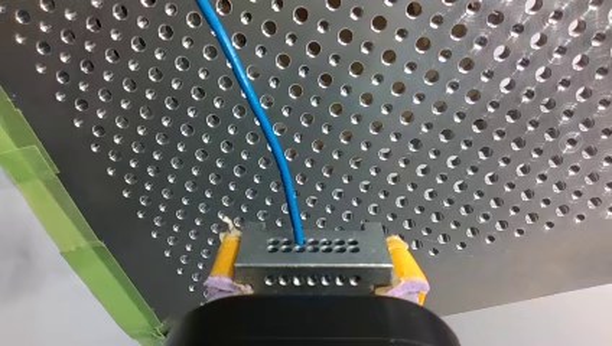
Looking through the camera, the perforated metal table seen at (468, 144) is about 282 mm away.
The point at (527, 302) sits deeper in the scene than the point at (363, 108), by 70 mm.
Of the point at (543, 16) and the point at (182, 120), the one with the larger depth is the point at (182, 120).
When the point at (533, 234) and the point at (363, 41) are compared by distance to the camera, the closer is the point at (363, 41).
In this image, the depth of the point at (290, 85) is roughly 270 mm.
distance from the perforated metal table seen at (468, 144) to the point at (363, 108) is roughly 73 mm
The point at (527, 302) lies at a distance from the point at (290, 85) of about 251 mm.
